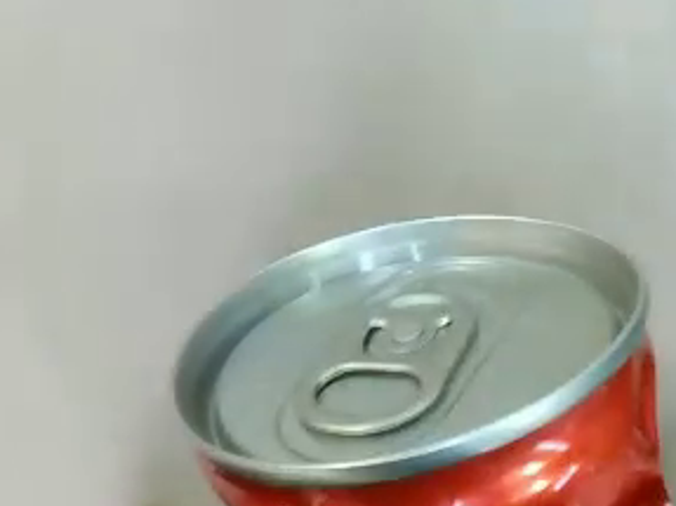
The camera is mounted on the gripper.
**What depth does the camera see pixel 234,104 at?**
Looks like 6.9 inches.

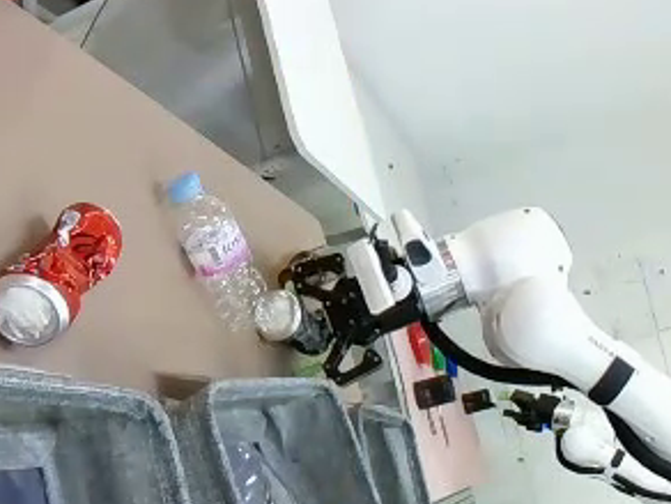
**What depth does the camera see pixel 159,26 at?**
Looks like 87.6 inches.

